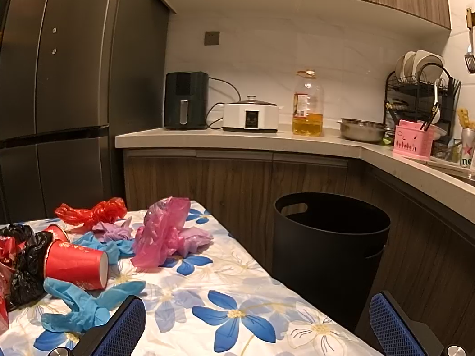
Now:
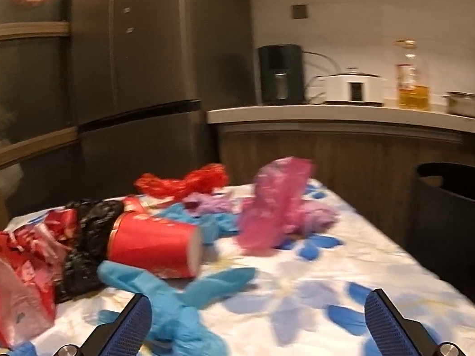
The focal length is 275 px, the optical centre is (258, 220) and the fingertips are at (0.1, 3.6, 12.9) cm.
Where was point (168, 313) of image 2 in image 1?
[90, 312]
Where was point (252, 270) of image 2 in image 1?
[143, 282]
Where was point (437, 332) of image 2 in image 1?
[274, 324]
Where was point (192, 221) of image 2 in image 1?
[100, 246]
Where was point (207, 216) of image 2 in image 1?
[110, 243]
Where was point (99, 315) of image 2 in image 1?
[41, 318]
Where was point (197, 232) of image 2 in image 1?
[105, 256]
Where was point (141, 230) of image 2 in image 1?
[66, 255]
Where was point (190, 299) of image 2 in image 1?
[102, 303]
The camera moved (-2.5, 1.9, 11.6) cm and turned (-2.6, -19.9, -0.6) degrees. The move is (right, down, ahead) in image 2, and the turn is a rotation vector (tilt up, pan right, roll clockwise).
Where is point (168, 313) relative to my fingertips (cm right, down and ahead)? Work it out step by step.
Same point in image 1: (90, 312)
Lens distortion: too large to triangulate
Depth ≈ 18.6 cm
Right of the camera ≈ -6.6 cm
Down from the camera ≈ 6.8 cm
From the fingertips = (right, down, depth) − fingertips = (-6.6, 6.8, 18.6) − (0.1, 3.6, 12.9) = (-6.7, 3.2, 5.7) cm
Between the fingers? no
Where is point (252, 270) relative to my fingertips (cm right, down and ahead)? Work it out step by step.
Same point in image 1: (143, 282)
Lens distortion: too large to triangulate
Depth ≈ 24.9 cm
Right of the camera = (x − centre x) × depth ÷ focal length = (252 − 258) × 24.9 ÷ 275 = -0.5 cm
Down from the camera = (y − centre y) × depth ÷ focal length = (270 − 220) × 24.9 ÷ 275 = 4.5 cm
From the fingertips = (right, down, depth) − fingertips = (-0.5, 4.5, 24.9) − (0.1, 3.6, 12.9) = (-0.6, 0.9, 12.0) cm
Between the fingers? no
